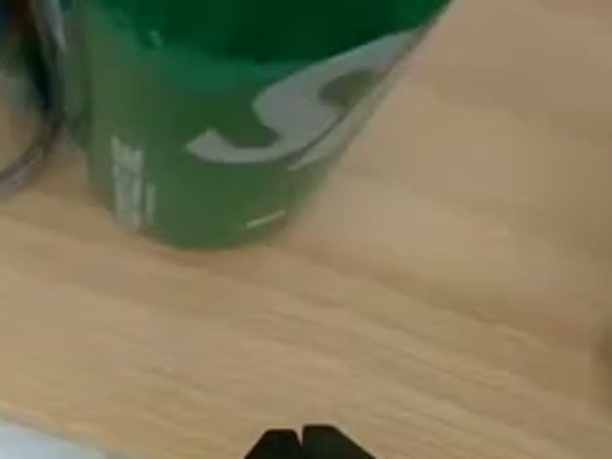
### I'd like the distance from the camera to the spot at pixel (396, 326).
Roughly 21.0 cm from the viewpoint.

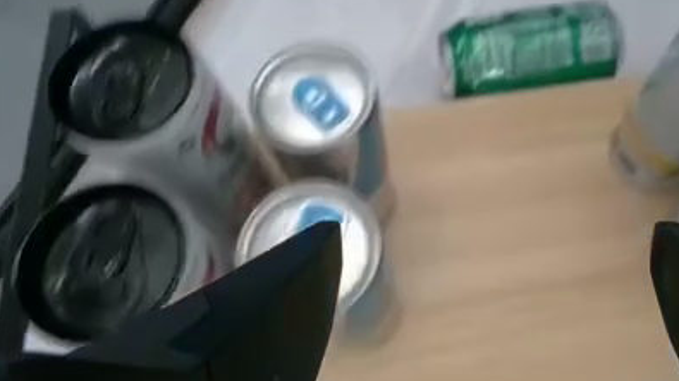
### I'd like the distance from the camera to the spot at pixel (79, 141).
Roughly 21.2 cm from the viewpoint.

